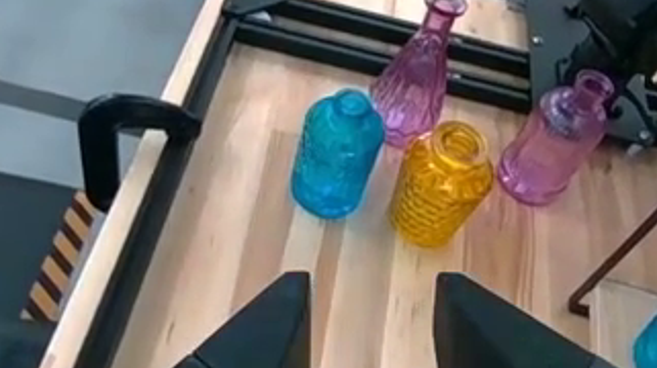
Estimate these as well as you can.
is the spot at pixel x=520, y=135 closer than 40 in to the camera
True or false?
True.

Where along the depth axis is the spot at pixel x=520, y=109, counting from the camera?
26.7 in.

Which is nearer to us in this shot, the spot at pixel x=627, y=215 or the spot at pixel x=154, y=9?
The spot at pixel x=627, y=215.

